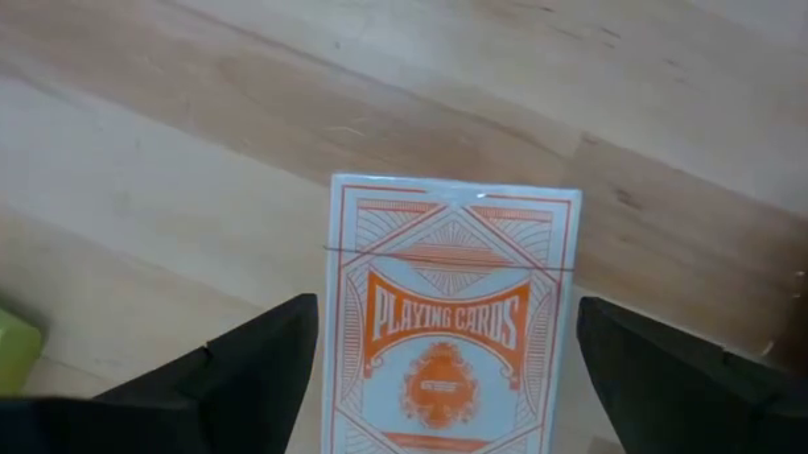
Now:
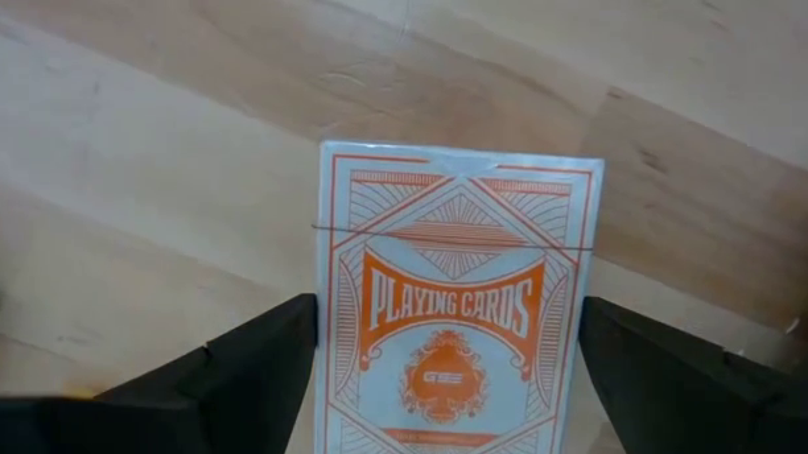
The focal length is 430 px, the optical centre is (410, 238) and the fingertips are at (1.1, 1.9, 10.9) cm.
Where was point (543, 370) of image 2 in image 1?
[530, 380]
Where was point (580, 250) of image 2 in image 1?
[561, 270]
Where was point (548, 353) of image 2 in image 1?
[535, 364]
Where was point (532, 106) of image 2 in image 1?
[515, 151]
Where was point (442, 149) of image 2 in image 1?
[438, 181]
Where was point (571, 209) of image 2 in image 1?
[552, 233]
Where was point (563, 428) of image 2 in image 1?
[550, 436]
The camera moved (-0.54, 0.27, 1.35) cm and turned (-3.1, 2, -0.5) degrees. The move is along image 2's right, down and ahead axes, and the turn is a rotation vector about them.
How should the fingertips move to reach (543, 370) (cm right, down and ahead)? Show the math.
Match in image 1: (530, 380)
Lens distortion: small
Corrected for the turn = (530, 380) rotated by (3.1, -2, 0.5) degrees = (511, 354)
Parallax in x = 511 - 543 = -32 px
Pixels from centre = 511 - 410 = 101 px
Depth = (focal length * move right - pixels from centre * move ahead) / parallax = (430 * (-0.54) - 101 * 1.35) / (-32) = (-232.2 - 136.35) / (-32) = -368.55 / (-32) = 11.5 cm
Right of the camera = (x - centre x) * depth / focal length = (543 - 410) * 11.5 / 430 = 3.6 cm
Down from the camera = (y - centre y) * depth / focal length = (370 - 238) * 11.5 / 430 = 3.5 cm
Offset = (right, down, depth) - fingertips = (3.6, 3.5, 11.5) - (1.1, 1.9, 10.9) = (2.5, 1.6, 0.6) cm
Would the fingertips close on that exact spot? maybe
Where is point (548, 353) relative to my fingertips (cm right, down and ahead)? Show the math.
Match in image 1: (535, 364)
Lens distortion: small
Corrected for the turn = (535, 364) rotated by (3.1, -2, 0.5) degrees = (516, 339)
Parallax in x = 516 - 548 = -32 px
Pixels from centre = 516 - 410 = 106 px
Depth = (focal length * move right - pixels from centre * move ahead) / parallax = (430 * (-0.54) - 106 * 1.35) / (-32) = (-232.2 - 143.1) / (-32) = -375.3 / (-32) = 11.7 cm
Right of the camera = (x - centre x) * depth / focal length = (548 - 410) * 11.7 / 430 = 3.8 cm
Down from the camera = (y - centre y) * depth / focal length = (353 - 238) * 11.7 / 430 = 3.1 cm
Offset = (right, down, depth) - fingertips = (3.8, 3.1, 11.7) - (1.1, 1.9, 10.9) = (2.7, 1.2, 0.8) cm
Would the fingertips close on that exact spot? maybe
